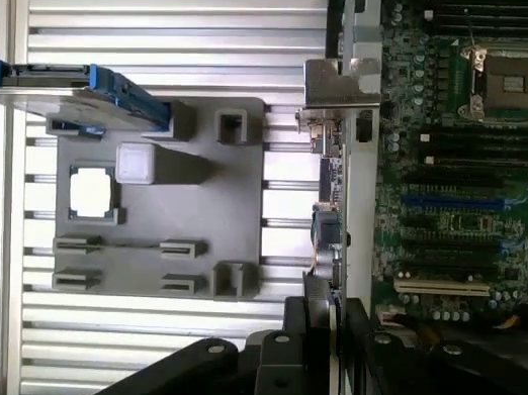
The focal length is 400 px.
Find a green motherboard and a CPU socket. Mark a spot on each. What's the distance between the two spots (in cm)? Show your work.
Green motherboard: at (498, 210), depth ~ 37.5 cm
CPU socket: at (520, 82), depth ~ 37.3 cm
Difference across the image ~ 12.3 cm
Depth difference = 37.5 - 37.3 = 0.2 cm
Straight-line distance = sqrt(difference across the image**2 + depth difference**2) = sqrt(12.3**2 + 0.2**2) = 12.3 cm
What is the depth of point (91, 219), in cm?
40.0
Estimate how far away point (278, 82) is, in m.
0.410
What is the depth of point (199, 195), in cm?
40.5
